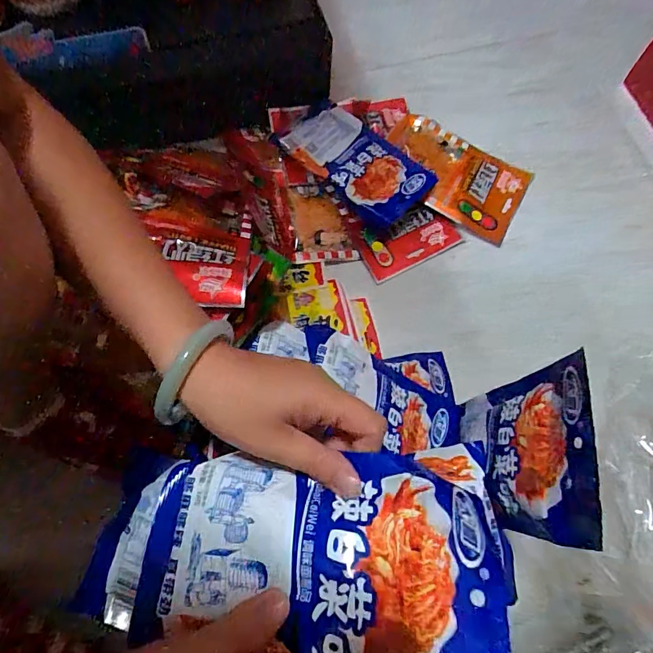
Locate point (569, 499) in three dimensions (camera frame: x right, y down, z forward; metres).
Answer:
(0.179, 0.127, 0.315)

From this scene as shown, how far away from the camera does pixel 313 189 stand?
60.2 centimetres

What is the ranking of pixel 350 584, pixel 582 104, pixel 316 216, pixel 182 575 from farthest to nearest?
pixel 582 104, pixel 316 216, pixel 182 575, pixel 350 584

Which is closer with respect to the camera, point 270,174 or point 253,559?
point 253,559

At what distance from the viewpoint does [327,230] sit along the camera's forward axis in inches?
23.54

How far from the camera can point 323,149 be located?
59.6 cm

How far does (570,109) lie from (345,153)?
0.460m

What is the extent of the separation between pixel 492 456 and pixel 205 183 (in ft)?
1.535

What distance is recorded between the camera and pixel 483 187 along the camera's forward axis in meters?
0.646

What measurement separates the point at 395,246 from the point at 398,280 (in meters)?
0.051

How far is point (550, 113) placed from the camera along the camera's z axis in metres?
0.770

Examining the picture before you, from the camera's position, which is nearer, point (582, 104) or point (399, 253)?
point (399, 253)

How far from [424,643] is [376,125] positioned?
65.6 centimetres

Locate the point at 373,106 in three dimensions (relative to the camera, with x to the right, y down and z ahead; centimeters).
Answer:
(7.8, -36.3, 70.6)

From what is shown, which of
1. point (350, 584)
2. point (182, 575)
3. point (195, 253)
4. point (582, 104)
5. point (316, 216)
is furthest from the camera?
point (582, 104)

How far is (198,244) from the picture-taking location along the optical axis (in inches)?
18.79

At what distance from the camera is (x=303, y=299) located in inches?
21.62

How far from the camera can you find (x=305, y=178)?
1.966 ft

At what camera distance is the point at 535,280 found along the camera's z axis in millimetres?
615

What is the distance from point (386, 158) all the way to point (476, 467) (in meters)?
0.430

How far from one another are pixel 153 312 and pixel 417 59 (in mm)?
731

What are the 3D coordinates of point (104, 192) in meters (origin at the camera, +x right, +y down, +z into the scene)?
(-0.149, -0.091, 0.289)

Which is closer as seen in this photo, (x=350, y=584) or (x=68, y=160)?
(x=350, y=584)
